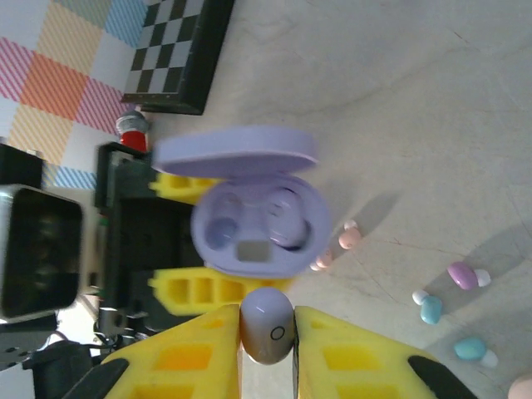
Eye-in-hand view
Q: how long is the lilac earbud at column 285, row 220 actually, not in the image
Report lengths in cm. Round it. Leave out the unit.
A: 2
